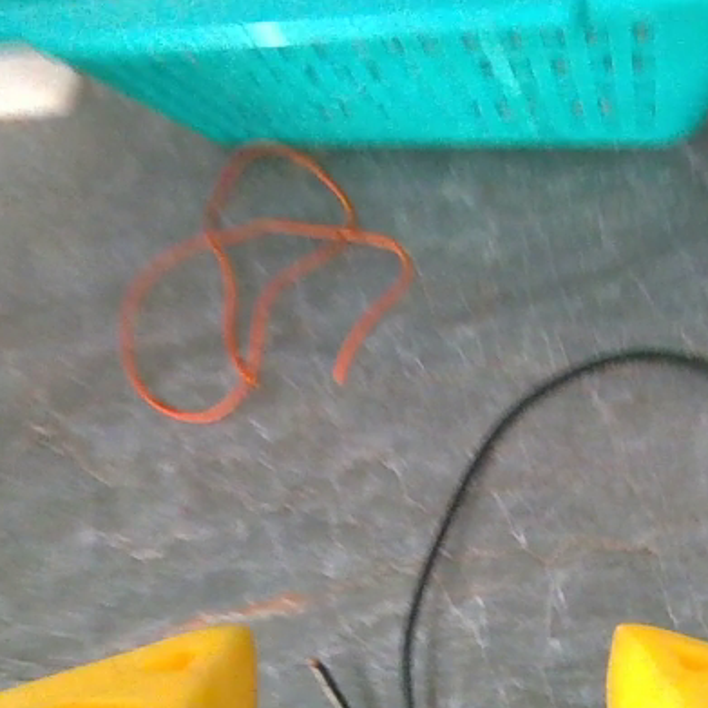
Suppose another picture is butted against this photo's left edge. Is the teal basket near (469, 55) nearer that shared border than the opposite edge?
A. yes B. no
B

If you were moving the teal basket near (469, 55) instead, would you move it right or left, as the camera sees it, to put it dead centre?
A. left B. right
A

